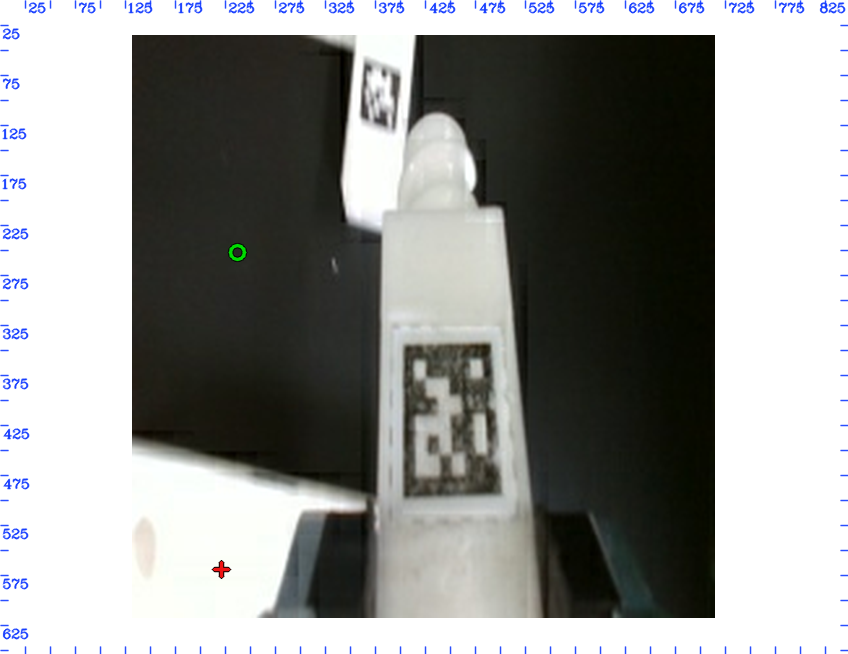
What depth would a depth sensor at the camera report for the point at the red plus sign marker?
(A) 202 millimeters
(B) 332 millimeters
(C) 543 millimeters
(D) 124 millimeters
(A) 202 millimeters

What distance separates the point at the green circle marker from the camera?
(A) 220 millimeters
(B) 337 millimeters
(A) 220 millimeters

